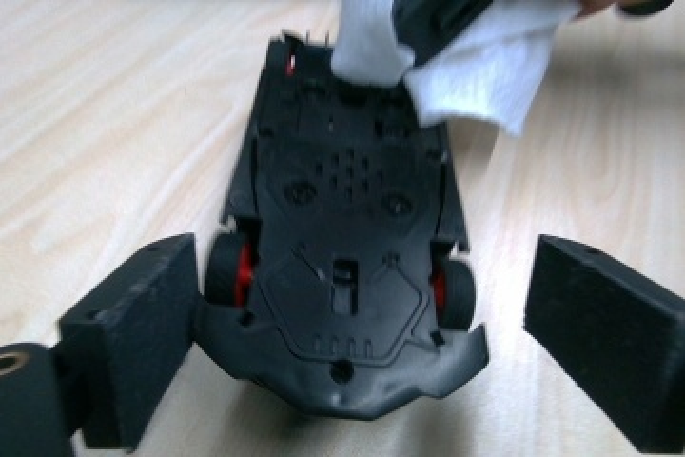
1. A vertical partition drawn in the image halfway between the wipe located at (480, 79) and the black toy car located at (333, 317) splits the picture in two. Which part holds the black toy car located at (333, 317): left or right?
left
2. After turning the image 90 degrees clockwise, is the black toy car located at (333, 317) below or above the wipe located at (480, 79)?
above
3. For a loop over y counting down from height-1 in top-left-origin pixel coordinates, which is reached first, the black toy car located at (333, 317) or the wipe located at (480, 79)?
the black toy car
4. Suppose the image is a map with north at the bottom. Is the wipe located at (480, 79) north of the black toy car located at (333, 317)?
no
